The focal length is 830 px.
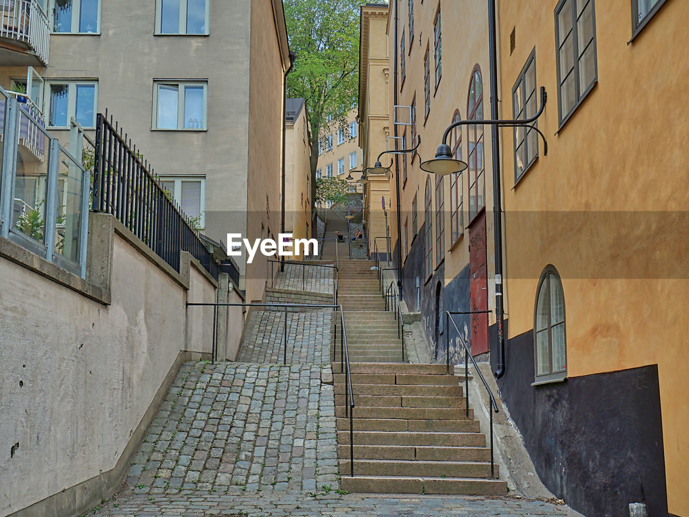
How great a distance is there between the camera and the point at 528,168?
32.5ft

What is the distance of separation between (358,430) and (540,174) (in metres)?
3.86

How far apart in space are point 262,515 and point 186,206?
43.5 feet

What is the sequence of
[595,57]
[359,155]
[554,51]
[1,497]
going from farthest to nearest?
[359,155] → [554,51] → [595,57] → [1,497]

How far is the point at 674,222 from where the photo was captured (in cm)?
584

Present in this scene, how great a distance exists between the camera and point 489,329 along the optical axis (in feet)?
39.0

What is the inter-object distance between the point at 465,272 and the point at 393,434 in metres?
4.39

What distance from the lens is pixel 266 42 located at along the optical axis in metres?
25.2

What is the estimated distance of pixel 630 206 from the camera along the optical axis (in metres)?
6.67

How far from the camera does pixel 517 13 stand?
1066 centimetres

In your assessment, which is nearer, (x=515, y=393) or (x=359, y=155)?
(x=515, y=393)

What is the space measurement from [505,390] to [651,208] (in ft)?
16.6

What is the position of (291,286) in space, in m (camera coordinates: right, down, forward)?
(-1.65, 0.87, 25.73)

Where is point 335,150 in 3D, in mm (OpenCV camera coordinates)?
(-874, -9918, 76340)

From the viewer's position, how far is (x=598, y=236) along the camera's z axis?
24.3ft

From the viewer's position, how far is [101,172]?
9041 mm

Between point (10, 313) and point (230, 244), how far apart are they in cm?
1362

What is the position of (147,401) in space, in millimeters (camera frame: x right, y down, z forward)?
(-2440, 1767, 10284)

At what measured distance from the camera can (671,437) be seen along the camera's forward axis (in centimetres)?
589

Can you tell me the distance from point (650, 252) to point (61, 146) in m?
5.36

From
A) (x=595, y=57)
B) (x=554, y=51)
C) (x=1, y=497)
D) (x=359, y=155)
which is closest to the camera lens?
(x=1, y=497)

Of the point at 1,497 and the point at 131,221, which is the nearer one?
the point at 1,497

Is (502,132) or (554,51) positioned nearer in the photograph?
(554,51)
